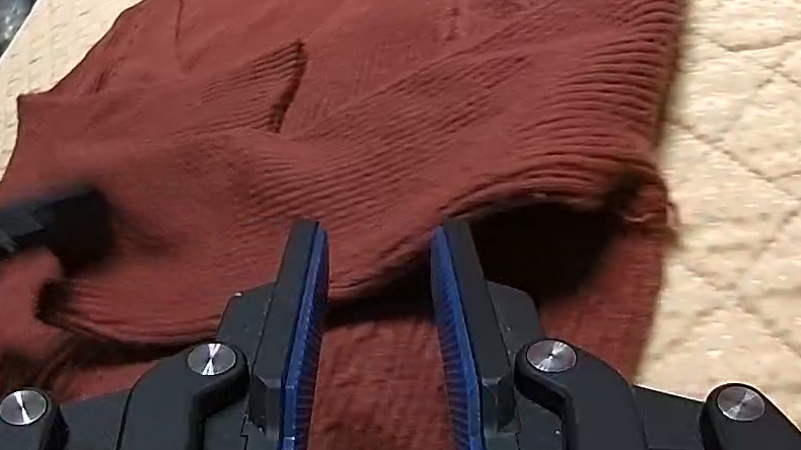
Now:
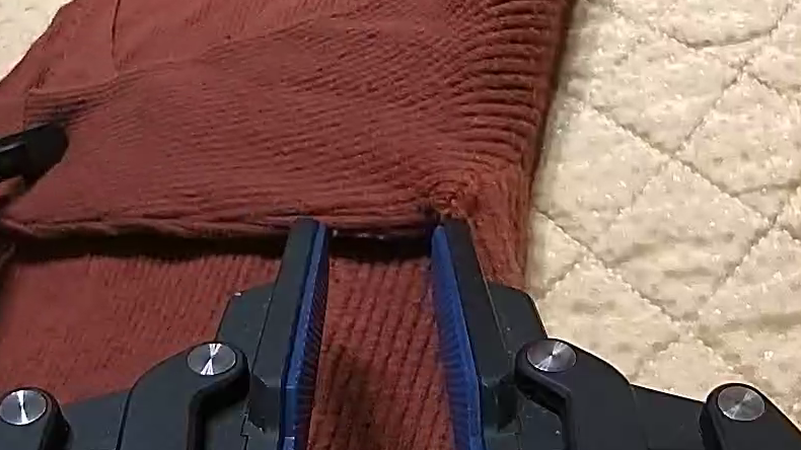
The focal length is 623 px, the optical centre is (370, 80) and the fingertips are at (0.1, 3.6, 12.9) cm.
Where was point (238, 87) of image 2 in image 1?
[309, 85]
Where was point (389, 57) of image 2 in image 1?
[455, 66]
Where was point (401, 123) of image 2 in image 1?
[465, 130]
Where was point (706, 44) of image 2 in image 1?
[743, 47]
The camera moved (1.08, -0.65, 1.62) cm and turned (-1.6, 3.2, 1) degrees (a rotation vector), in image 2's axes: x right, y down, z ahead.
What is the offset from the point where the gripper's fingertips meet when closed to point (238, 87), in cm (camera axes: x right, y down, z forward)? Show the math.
Match in image 1: (309, 85)
Lens distortion: small
Without the rotation = (309, 85) rotated by (1.6, -3.2, -1) degrees = (274, 69)
Shift in x = 274 - 238 = 36 px
Pixels from centre = 274 - 370 = -96 px
Depth = (focal length · move right - pixels from centre · move ahead) / shift = (623 · 1.08 - (-96) · 1.62) / 36 = (672.84 - (-155.52)) / 36 = 828.36 / 36 = 23.0 cm
Right of the camera = (x - centre x) · depth / focal length = (238 - 370) · 23.0 / 623 = -4.9 cm
Down from the camera = (y - centre y) · depth / focal length = (87 - 80) · 23.0 / 623 = 0.3 cm
From the fingertips = (right, down, depth) - fingertips = (-4.9, 0.3, 23.0) - (0.1, 3.6, 12.9) = (-5.0, -3.3, 10.1) cm
Would the fingertips close on that exact spot? no
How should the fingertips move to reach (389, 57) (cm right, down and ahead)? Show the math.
Match in image 1: (455, 66)
Lens distortion: small
Without the rotation = (455, 66) rotated by (1.6, -3.2, -1) degrees = (419, 48)
Shift in x = 419 - 389 = 30 px
Pixels from centre = 419 - 370 = 49 px
Depth = (focal length · move right - pixels from centre · move ahead) / shift = (623 · 1.08 - 49 · 1.62) / 30 = (672.84 - 79.38) / 30 = 593.46 / 30 = 19.8 cm
Right of the camera = (x - centre x) · depth / focal length = (389 - 370) · 19.8 / 623 = 0.6 cm
Down from the camera = (y - centre y) · depth / focal length = (57 - 80) · 19.8 / 623 = -0.7 cm
From the fingertips = (right, down, depth) - fingertips = (0.6, -0.7, 19.8) - (0.1, 3.6, 12.9) = (0.5, -4.3, 6.9) cm
Would the fingertips close on that exact spot? no
